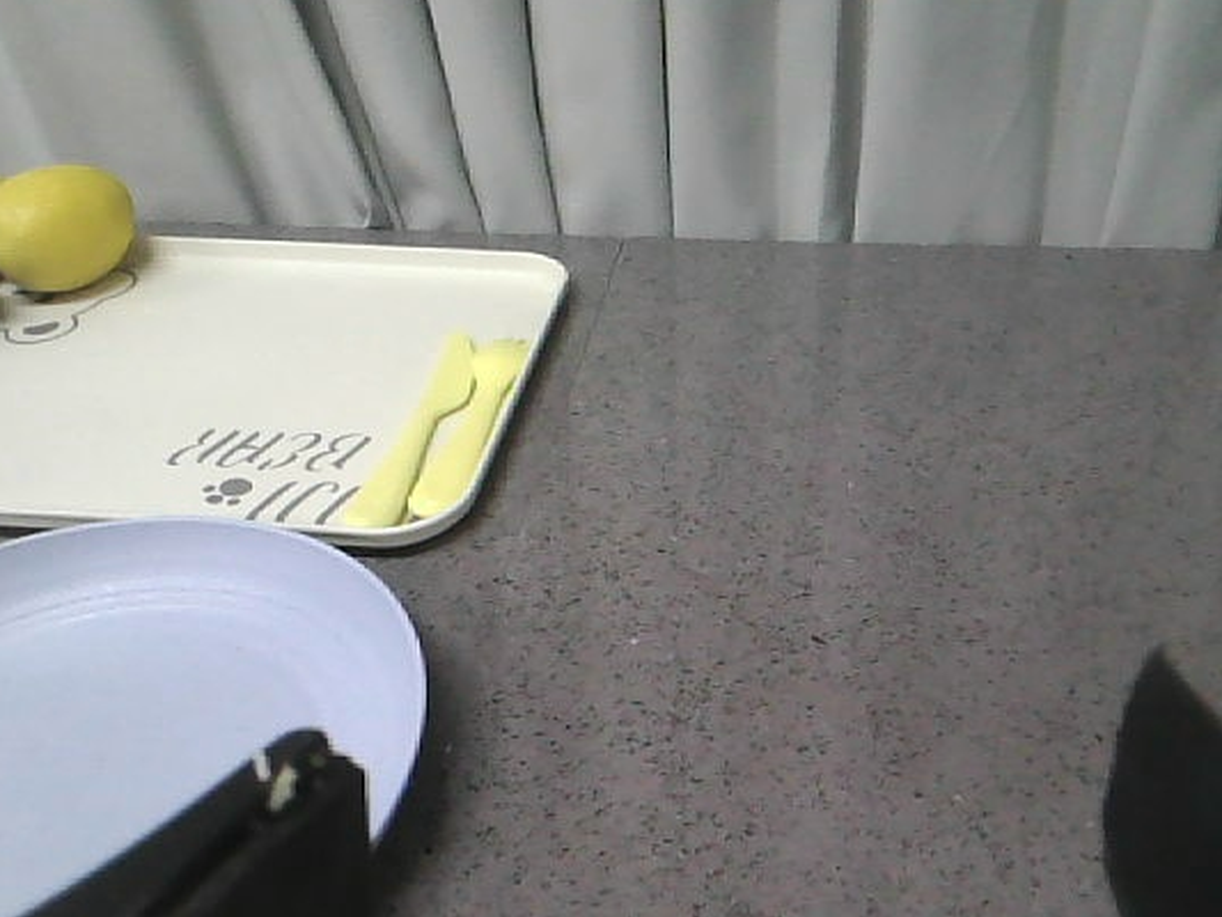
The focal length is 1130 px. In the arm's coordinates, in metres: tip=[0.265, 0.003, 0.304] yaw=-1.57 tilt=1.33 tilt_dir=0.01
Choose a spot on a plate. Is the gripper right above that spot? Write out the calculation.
Plate: at (150, 645)
Where the gripper would land: below the image
Error right in the image ≈ -0.211 m
Error up in the image ≈ 0.226 m
Image right, in the arm's axes = (cos(yaw), sin(yaw)) = (cos(-1.57), sin(-1.57)) = (0.001, -1.000)
Image up, in the arm's axes = (-sin(yaw), cos(yaw)) = (1.000, 0.001)
Move = error right × image right + error up × image up = -0.211 × (0.001, -1.000) + 0.226 × (1.000, 0.001) = (0.226, 0.211) m
Goal = tip + move = (0.265, 0.003) + (0.226, 0.211) = (0.491, 0.214) m
Distance to move = √(0.226² + 0.211²) = 0.309 m
Lined up (within 0.02 m)? 0.309 ≥ 0.02, so no
